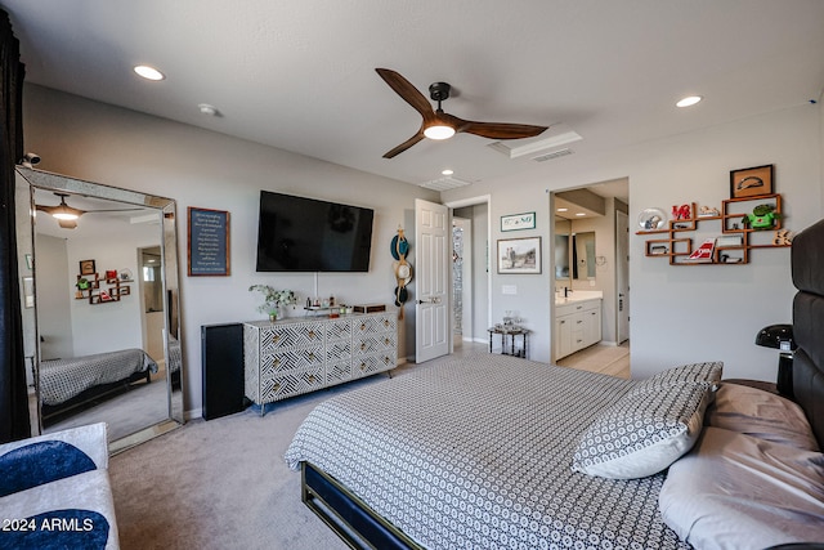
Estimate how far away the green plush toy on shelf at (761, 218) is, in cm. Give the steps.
Edge pixels: (742, 218), (780, 218)
Physical span ≈ 31.0 cm
Span in pixels = 780 − 742 = 38 px
Focal length ≈ 340 px
Distance = focal length × physical span / span in pixels = 340 × 31.0 / 38 = 277.4 cm
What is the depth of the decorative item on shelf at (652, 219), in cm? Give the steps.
Edge pixels: (638, 220), (667, 220)
Physical span ≈ 28.0 cm
Span in pixels = 667 − 638 = 29 px
Distance = focal length × physical span / span in pixels = 340 × 28.0 / 29 = 328.3 cm
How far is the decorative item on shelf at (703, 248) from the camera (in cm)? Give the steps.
Edge pixels: (687, 258), (713, 258)
Physical span ≈ 22.5 cm
Span in pixels = 713 − 687 = 26 px
Distance = focal length × physical span / span in pixels = 340 × 22.5 / 26 = 294.2 cm
